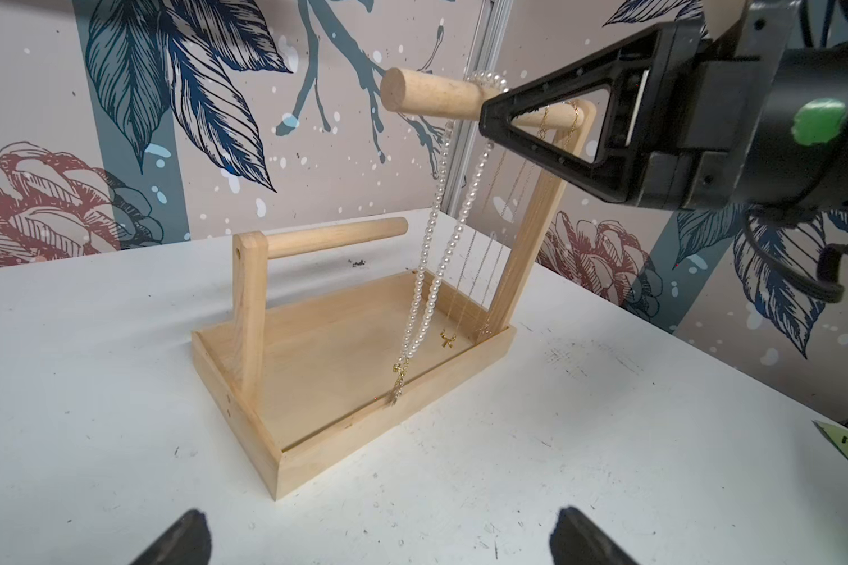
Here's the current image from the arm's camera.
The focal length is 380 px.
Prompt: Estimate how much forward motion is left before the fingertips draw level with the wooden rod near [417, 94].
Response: The wooden rod near [417, 94] lies ahead of the gripper tips, along the gripper axis, by 139 millimetres.

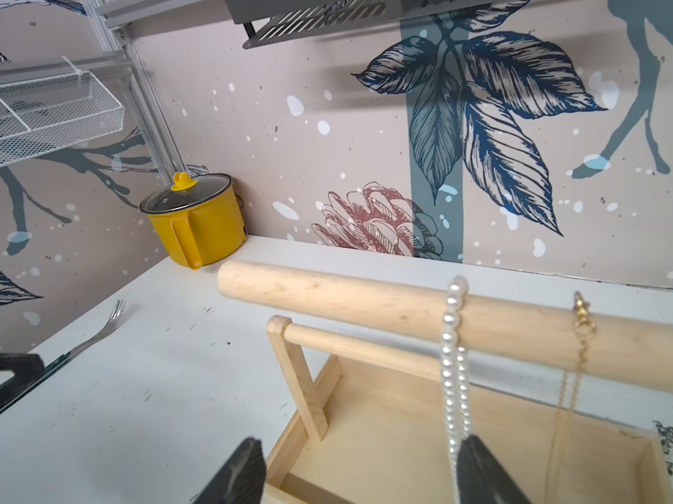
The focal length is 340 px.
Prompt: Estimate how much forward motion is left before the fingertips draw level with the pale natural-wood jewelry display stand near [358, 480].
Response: The pale natural-wood jewelry display stand near [358, 480] lies ahead of the gripper tips, along the gripper axis, by 133 millimetres.

